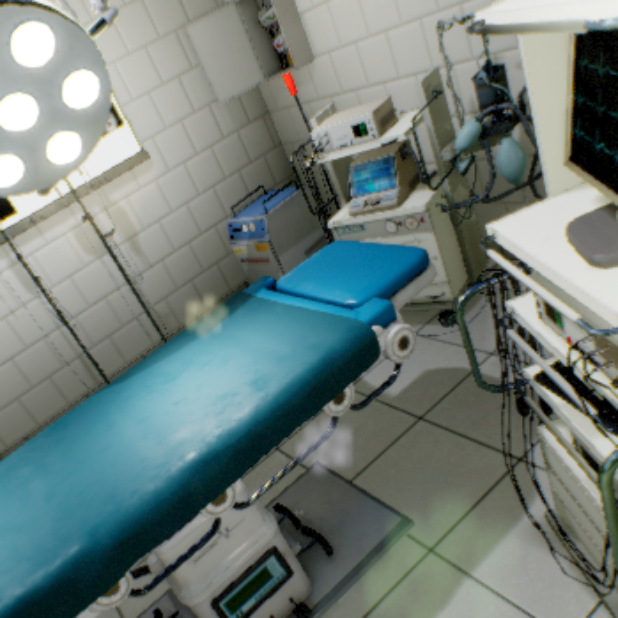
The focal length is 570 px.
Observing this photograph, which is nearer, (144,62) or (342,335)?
(342,335)

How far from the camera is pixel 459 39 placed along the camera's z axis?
2981 millimetres

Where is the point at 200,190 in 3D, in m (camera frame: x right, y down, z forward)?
(-0.81, -0.85, 4.24)

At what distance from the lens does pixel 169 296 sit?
165 inches

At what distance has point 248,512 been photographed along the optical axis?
5.65ft

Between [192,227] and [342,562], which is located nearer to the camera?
[342,562]

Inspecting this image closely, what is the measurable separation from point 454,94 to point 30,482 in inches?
97.4

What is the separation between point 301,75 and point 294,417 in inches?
121

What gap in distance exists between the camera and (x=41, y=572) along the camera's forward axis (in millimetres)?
1205

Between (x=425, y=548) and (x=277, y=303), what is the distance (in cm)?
100

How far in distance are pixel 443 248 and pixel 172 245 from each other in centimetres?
208

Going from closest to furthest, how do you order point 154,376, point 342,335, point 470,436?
point 342,335
point 154,376
point 470,436

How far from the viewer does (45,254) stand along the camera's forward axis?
3650 mm

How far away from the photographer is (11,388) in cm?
362

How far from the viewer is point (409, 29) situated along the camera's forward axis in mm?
3156

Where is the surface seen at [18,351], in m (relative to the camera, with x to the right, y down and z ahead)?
(-1.95, 0.29, 3.62)

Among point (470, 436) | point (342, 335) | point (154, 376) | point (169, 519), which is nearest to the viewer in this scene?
point (169, 519)

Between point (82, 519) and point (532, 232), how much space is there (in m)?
1.24

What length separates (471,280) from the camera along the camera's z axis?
125 inches

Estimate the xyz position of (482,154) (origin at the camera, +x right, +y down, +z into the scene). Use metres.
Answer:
(0.91, -0.80, 3.24)

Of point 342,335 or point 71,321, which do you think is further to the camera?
point 71,321

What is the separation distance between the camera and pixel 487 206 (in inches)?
134

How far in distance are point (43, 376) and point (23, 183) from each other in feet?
7.36
